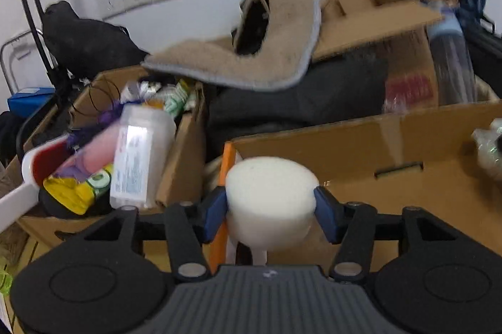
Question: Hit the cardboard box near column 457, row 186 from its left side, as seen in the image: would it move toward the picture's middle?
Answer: No

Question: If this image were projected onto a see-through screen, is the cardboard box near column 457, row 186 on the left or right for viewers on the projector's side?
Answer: Right

